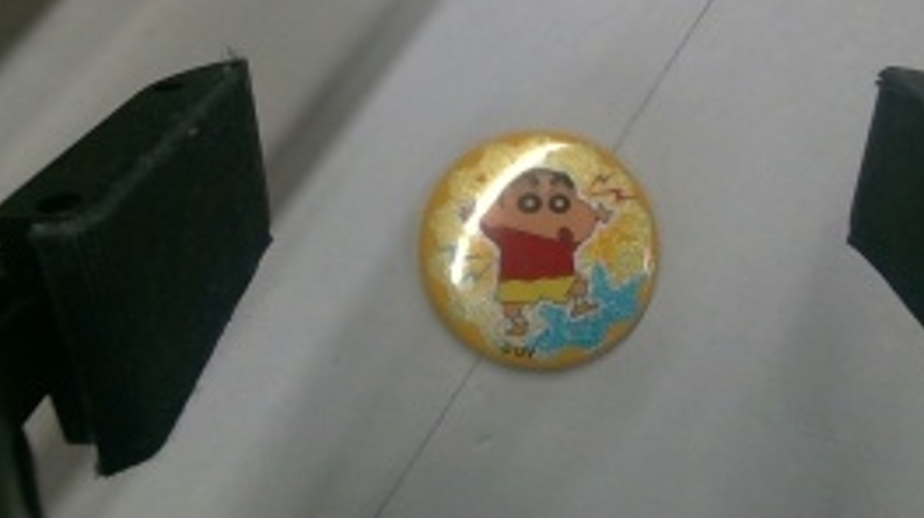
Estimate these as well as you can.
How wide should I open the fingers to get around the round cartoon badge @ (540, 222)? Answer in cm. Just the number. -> 4.3
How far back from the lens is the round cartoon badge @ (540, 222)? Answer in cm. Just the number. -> 14.1
